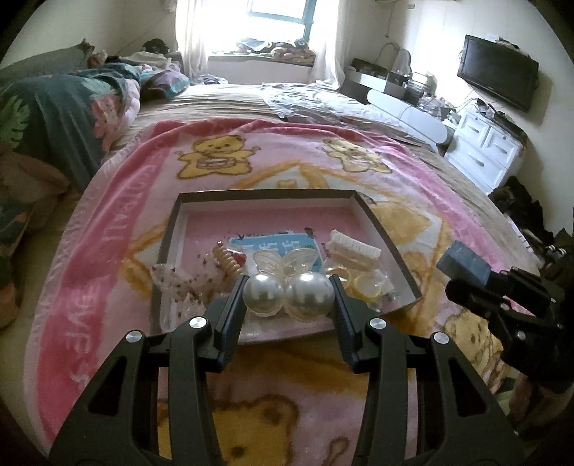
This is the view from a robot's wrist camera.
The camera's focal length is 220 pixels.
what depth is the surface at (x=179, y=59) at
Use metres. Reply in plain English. From the viewpoint of this photo, the surface at (x=179, y=59) is 1.643 metres away.
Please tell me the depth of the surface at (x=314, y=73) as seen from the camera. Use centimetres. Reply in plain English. From the viewpoint of this photo, the surface at (x=314, y=73) is 230.3 centimetres away.
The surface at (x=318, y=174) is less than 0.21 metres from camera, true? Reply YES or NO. NO
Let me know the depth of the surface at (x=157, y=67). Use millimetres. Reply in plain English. Along the camera's viewing axis, the surface at (x=157, y=67) is 1341 millimetres out.
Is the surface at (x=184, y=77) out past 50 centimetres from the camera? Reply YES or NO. YES
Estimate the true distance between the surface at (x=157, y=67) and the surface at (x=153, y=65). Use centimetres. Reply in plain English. The estimated distance from the surface at (x=153, y=65) to the surface at (x=157, y=67) is 6.4 centimetres.
